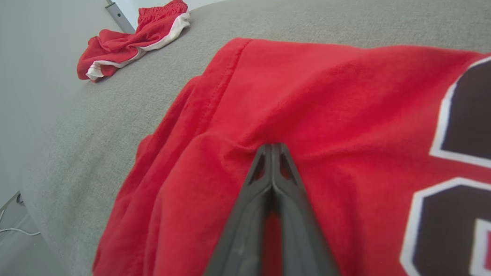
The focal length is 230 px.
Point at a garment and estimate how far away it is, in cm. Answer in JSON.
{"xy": [115, 47], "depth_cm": 32.0}
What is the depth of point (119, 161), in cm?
19.1
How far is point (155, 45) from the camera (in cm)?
31.8
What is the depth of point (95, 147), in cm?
22.1
